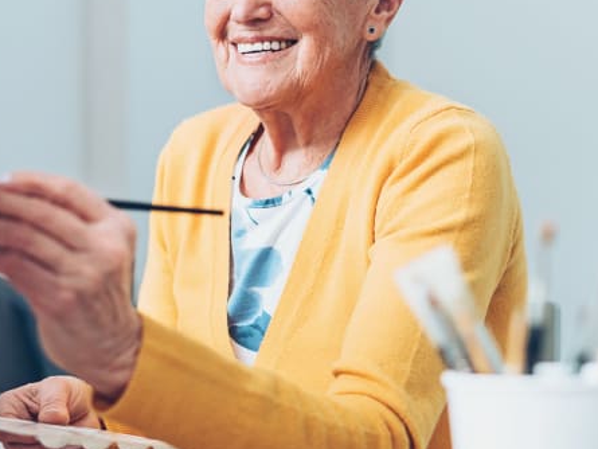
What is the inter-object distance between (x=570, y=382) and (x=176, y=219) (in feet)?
2.80

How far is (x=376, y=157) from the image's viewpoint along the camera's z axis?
1.23 meters

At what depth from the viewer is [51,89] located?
367 centimetres

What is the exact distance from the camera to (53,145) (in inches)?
145

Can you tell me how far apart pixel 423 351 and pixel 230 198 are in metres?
0.37

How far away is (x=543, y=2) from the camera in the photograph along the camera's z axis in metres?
4.32

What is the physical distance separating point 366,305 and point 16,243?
409 millimetres

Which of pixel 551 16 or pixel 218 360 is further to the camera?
pixel 551 16

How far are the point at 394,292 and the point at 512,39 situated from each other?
3.44 metres

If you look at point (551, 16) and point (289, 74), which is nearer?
point (289, 74)

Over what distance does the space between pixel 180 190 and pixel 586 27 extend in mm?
3058

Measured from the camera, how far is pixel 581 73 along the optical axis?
4244mm

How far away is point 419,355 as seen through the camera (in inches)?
42.3

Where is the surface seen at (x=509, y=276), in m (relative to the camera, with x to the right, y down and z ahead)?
(0.22, 0.05, 1.32)

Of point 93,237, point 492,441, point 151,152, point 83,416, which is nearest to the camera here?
point 492,441

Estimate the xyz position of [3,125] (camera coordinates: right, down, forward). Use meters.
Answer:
(-0.82, -0.27, 3.51)

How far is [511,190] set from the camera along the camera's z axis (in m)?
1.25

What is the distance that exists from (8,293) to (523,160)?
2.10m

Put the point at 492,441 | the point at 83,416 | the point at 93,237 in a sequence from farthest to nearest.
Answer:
the point at 83,416
the point at 93,237
the point at 492,441

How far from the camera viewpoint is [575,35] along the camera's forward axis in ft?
14.0

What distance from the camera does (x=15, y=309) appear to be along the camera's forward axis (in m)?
2.87

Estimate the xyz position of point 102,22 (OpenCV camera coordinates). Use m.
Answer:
(-0.58, -0.60, 3.77)

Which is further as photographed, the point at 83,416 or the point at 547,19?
the point at 547,19
